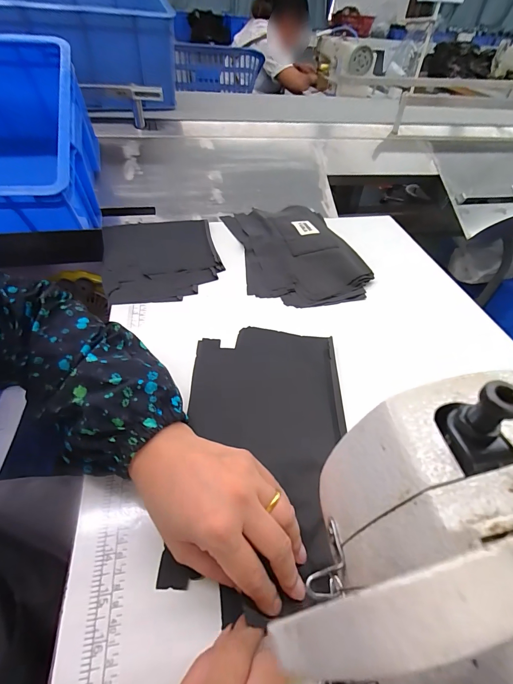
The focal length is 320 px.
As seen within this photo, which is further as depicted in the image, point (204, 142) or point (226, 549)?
point (204, 142)

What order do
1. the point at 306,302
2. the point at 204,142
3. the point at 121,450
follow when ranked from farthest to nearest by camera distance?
the point at 204,142 > the point at 306,302 > the point at 121,450

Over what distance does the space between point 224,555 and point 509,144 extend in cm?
138.2

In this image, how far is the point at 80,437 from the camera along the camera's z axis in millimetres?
251

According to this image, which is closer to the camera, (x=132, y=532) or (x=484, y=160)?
(x=132, y=532)

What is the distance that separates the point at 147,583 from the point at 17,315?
24.9 cm

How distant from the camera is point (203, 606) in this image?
0.234 metres

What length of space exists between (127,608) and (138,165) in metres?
0.832

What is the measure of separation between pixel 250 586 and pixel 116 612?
103 millimetres

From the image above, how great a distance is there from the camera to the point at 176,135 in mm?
814

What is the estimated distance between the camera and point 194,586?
0.242m

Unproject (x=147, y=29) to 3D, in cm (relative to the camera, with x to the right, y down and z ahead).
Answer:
(-25.0, -72.2, 74.0)

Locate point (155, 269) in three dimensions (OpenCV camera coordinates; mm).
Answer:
(-155, -111, 493)

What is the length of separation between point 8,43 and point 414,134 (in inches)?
39.32

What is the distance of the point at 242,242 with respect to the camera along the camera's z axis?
56.1 centimetres

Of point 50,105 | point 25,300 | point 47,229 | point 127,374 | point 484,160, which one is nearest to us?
point 127,374

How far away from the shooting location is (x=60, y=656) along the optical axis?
0.691ft

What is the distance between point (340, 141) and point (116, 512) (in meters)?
1.013

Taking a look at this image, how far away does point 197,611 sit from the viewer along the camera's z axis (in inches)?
9.15

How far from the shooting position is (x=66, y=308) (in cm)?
32.4

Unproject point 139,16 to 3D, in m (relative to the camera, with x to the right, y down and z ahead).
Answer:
(-0.256, -0.709, 0.699)

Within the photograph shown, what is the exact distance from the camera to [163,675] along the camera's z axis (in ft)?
0.685

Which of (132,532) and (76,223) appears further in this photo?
(76,223)
